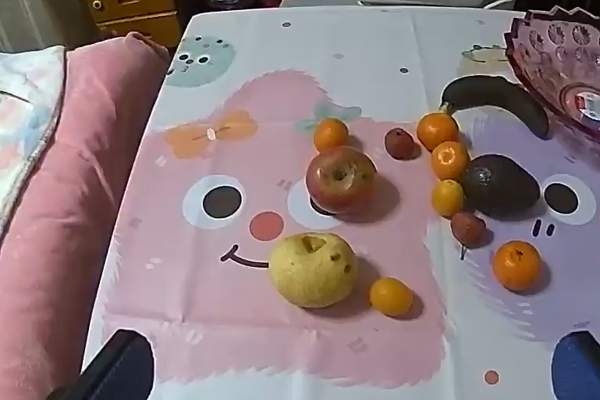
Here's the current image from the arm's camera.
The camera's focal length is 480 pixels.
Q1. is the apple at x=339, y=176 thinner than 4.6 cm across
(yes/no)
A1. No.

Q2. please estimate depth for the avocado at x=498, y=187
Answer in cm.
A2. 43.9

